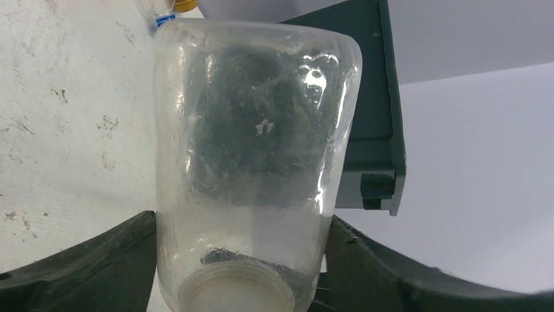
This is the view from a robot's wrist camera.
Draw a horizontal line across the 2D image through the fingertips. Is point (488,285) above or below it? below
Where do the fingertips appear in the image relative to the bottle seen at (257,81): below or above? below
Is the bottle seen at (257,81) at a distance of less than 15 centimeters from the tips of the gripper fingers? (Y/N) Y
